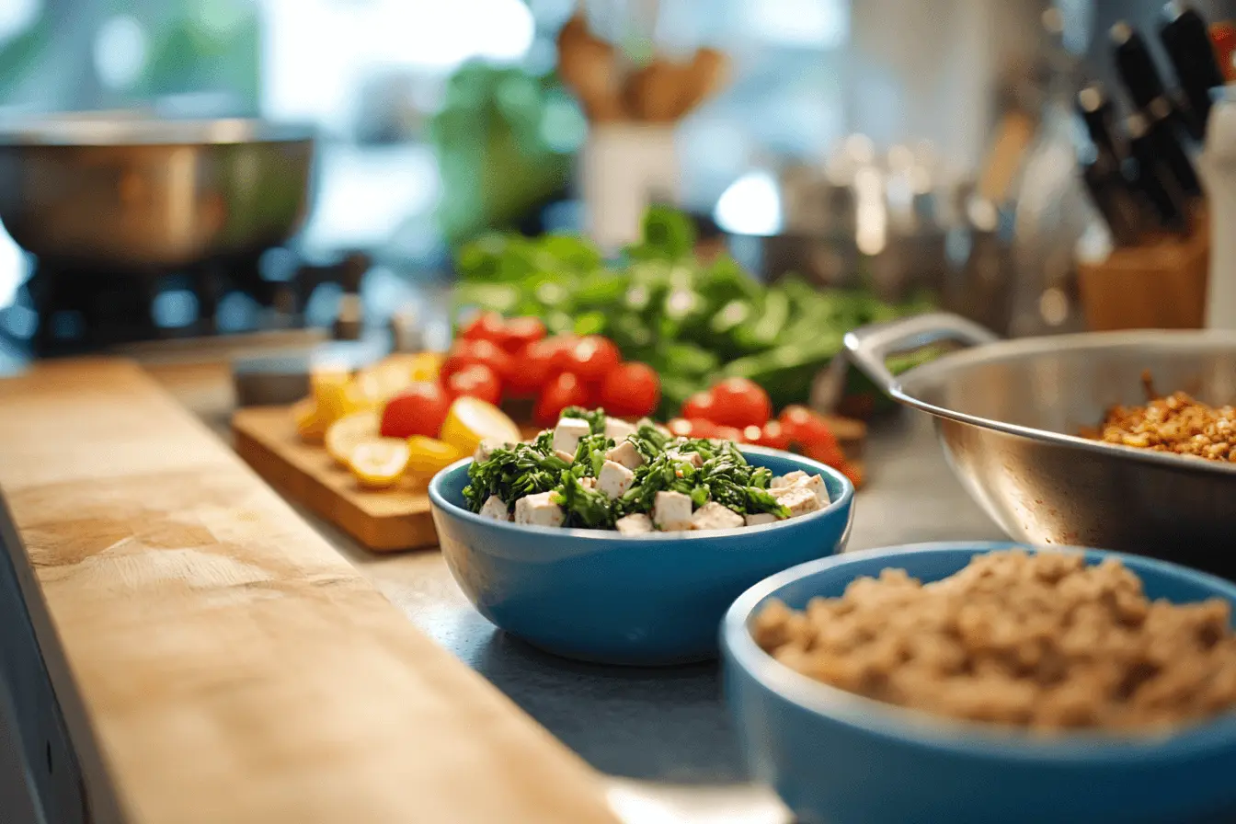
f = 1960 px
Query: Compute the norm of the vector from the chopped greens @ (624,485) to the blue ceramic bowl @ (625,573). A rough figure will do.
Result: ~45 millimetres
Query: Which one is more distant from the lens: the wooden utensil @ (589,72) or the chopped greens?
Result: The wooden utensil
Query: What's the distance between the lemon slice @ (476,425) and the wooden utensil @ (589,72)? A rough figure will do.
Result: ~658 millimetres
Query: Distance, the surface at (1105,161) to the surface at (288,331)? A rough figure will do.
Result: ~569 millimetres
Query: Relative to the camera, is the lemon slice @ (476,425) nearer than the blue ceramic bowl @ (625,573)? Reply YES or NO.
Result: NO
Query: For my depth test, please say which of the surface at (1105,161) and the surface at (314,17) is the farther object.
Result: The surface at (314,17)
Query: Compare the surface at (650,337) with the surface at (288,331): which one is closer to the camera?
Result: The surface at (650,337)
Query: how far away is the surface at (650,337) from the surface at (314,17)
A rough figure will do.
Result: ~799 millimetres
